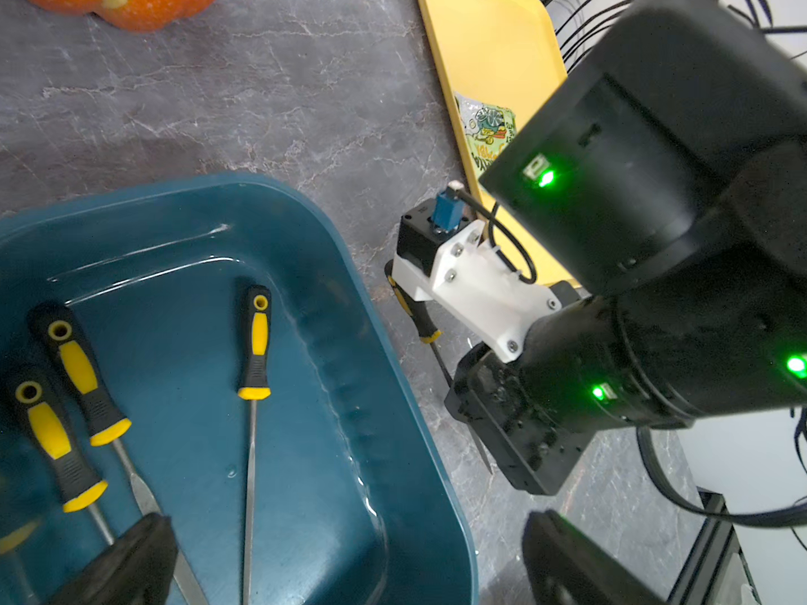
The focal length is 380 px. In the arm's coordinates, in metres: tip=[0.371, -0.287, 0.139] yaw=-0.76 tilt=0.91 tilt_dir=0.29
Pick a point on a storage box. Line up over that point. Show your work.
Storage box: at (384, 451)
Where the gripper would land: (217, 480)
Offset right in the picture: about 0.084 m
Offset up in the picture: about 0.012 m
Picture right, in the arm's axes = (cos(yaw), sin(yaw)) = (cos(-0.76), sin(-0.76)) = (0.725, -0.689)
Picture up, in the arm's axes = (-sin(yaw), cos(yaw)) = (0.689, 0.725)
Move = offset right * picture right + offset up * picture up = 0.084 * (0.725, -0.689) + 0.012 * (0.689, 0.725) = (0.069, -0.049) m
New position = tip + move = (0.371, -0.287) + (0.069, -0.049) = (0.440, -0.336) m
Distance to move = sqrt(0.069^2 + (-0.049)^2) = 0.085 m
Lined up before the move (within 0.02 m)? 0.085 >= 0.02, so no
